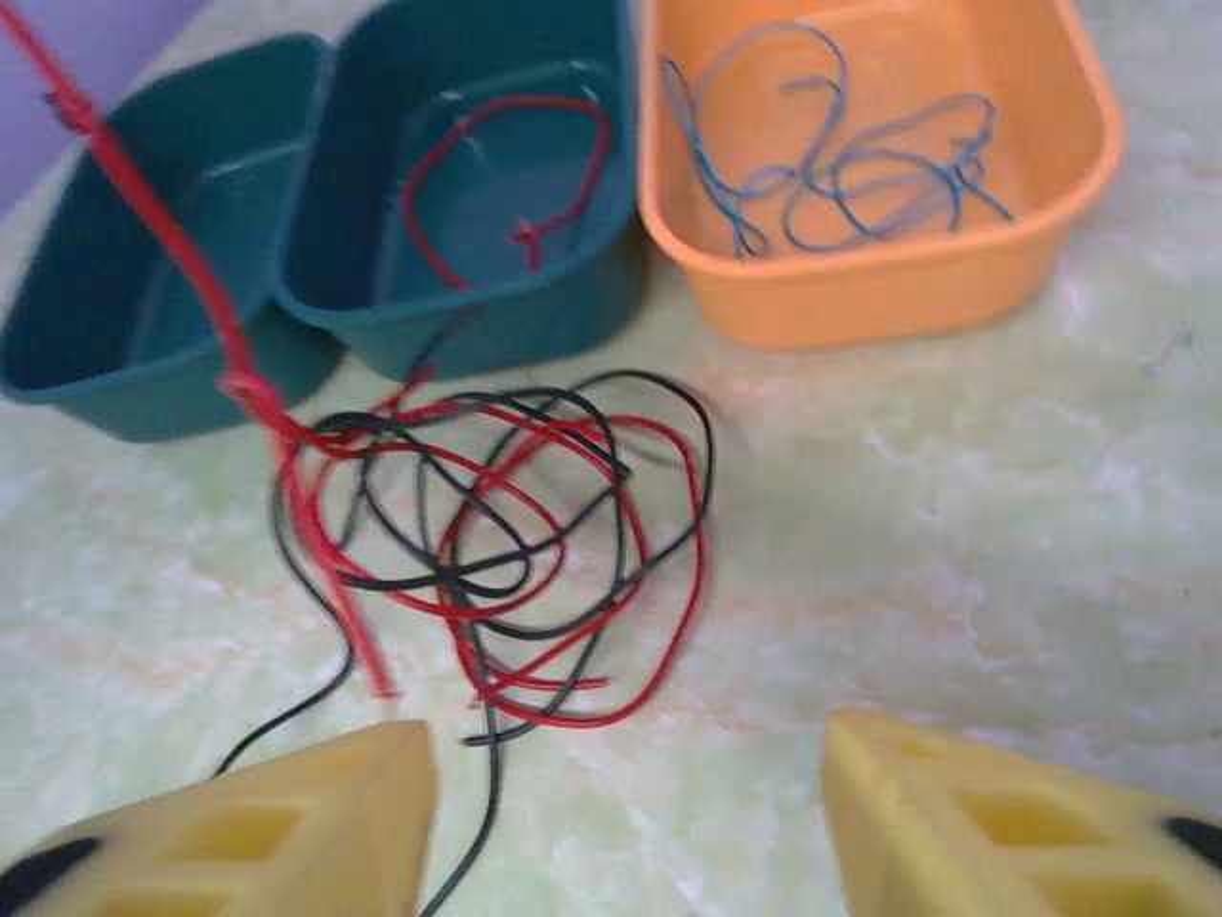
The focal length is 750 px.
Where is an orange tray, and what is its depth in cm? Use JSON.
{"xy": [860, 295], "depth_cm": 26.2}
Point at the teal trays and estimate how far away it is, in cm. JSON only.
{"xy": [480, 316], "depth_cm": 29.3}
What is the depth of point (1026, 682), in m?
0.229
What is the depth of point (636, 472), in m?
0.303
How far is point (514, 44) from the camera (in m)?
0.431
